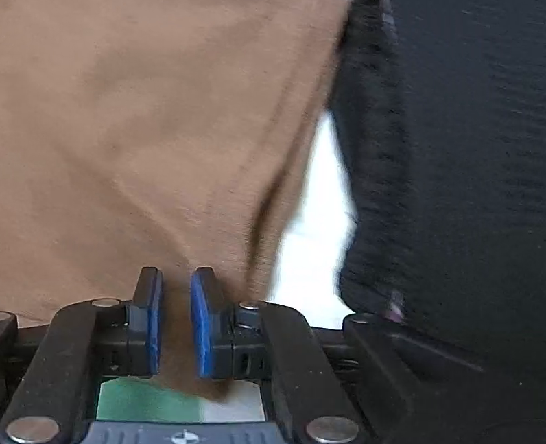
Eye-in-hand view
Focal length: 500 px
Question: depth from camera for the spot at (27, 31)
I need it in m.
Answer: roughly 0.192 m

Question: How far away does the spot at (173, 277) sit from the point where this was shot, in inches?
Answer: roughly 6.4 in

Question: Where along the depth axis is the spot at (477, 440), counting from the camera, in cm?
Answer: roughly 5.8 cm

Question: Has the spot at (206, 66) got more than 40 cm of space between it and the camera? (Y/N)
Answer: N

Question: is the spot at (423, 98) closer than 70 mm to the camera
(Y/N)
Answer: N

